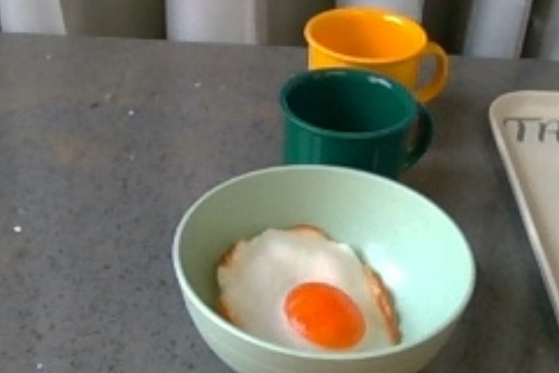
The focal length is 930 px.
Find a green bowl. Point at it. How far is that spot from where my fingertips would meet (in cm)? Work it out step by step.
Where the fingertips would meet: at (302, 356), depth: about 10.2 cm
Green bowl: at (416, 246), depth: about 43.1 cm
Ahead = object depth - fingertip depth = 43.1 - 10.2 = 32.9 cm
Right of the fingertips: about 8.2 cm
Down from the fingertips: about 1.8 cm
Total distance = sqrt(ahead^2 + right^2 + down^2) = sqrt(32.9^2 + 8.2^2 + 1.8^2) = 34.0 cm
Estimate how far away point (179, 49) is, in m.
0.696
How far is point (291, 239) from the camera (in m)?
0.446
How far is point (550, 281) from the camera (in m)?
0.444
